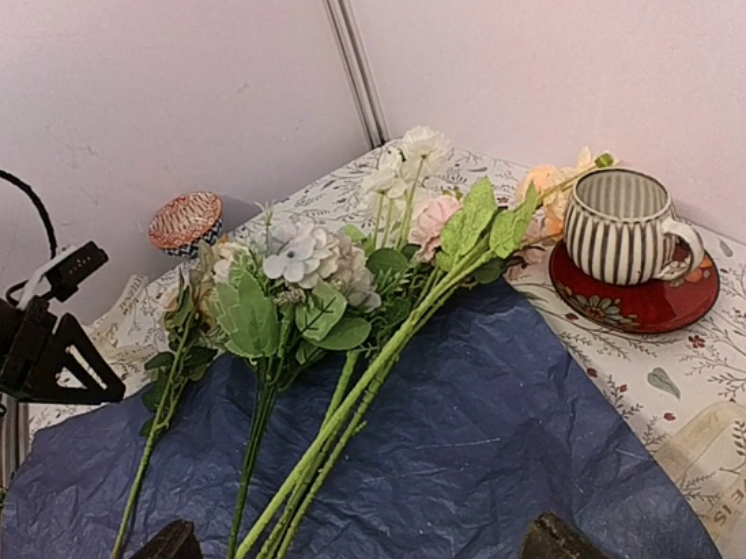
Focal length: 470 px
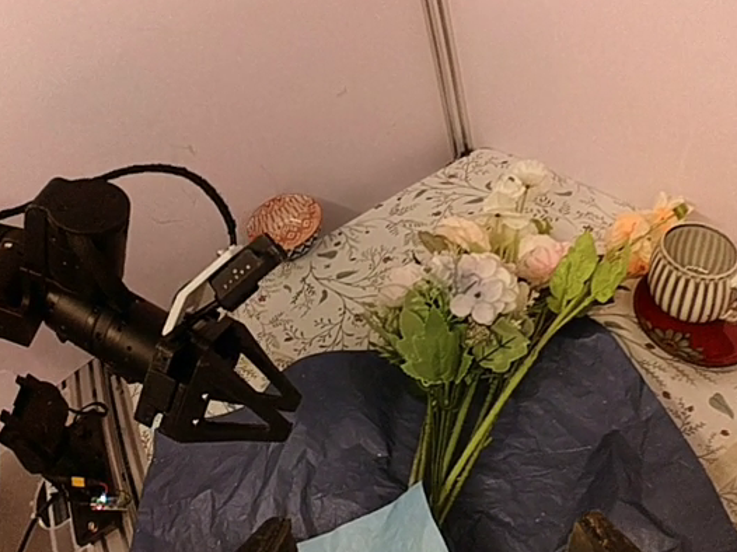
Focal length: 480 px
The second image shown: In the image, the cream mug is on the right.
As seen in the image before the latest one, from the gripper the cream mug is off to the right.
